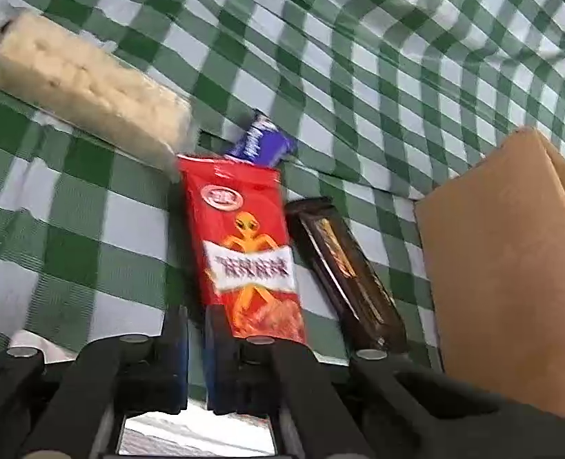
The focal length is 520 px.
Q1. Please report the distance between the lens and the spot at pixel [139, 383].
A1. 9.5 cm.

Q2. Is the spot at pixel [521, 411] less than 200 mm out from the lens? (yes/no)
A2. Yes.

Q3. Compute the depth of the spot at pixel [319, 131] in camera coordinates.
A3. 40.8 cm.

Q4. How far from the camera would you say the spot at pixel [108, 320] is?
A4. 20.6 cm.

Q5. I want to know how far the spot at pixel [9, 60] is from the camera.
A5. 21.3 cm.

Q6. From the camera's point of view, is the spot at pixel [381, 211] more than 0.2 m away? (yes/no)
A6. Yes.

